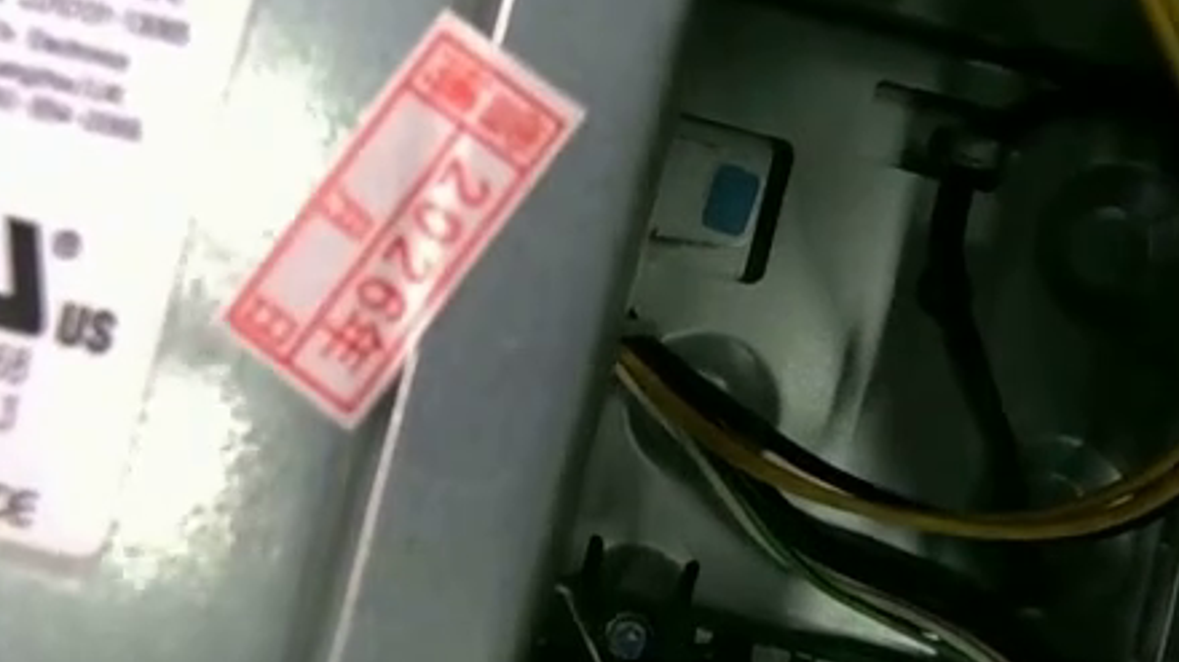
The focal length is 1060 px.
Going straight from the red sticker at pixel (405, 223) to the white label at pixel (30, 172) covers 1.5 cm.
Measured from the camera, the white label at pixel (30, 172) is 4.1 cm away.
